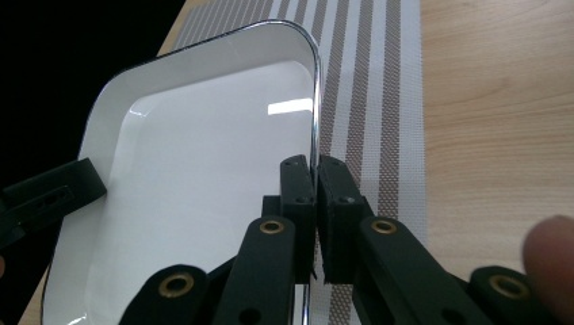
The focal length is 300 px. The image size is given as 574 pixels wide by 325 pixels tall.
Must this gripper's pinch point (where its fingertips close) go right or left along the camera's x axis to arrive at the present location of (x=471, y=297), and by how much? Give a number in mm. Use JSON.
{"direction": "right", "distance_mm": 26}

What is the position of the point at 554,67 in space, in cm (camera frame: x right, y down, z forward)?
(15.3, -5.4, 16.7)

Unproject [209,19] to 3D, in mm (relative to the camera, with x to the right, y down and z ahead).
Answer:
(-101, -186, 381)

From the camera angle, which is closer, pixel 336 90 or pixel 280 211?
pixel 280 211

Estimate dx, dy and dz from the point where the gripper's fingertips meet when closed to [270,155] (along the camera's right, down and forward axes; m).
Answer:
(-0.016, -0.010, 0.017)

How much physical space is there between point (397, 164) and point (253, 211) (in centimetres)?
10.2

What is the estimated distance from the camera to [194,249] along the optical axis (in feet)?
0.43

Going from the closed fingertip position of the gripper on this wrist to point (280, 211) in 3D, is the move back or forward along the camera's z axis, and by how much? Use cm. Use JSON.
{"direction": "back", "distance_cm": 3.7}

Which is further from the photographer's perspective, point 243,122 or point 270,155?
point 243,122

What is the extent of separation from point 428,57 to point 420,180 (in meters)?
0.10

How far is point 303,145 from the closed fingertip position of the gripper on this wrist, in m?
0.02

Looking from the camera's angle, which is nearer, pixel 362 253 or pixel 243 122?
pixel 362 253

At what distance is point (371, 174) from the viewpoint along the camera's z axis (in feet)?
0.61

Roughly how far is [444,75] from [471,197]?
3.42 inches

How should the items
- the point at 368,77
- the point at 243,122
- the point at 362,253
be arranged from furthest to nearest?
the point at 368,77 → the point at 243,122 → the point at 362,253

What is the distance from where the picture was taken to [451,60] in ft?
0.65

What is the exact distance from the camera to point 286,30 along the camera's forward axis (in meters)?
0.12

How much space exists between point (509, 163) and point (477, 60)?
0.248ft

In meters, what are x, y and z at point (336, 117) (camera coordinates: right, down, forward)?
(0.037, -0.033, 0.218)

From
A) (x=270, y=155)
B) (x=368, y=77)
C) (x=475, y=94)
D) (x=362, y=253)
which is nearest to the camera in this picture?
(x=362, y=253)

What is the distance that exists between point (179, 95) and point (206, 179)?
0.211 feet

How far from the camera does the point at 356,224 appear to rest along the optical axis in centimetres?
7.4

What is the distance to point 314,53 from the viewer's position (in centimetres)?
10.4

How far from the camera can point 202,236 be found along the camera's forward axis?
0.13m

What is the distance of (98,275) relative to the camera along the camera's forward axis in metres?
0.16

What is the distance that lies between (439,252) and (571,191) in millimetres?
66

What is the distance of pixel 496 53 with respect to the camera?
0.19m
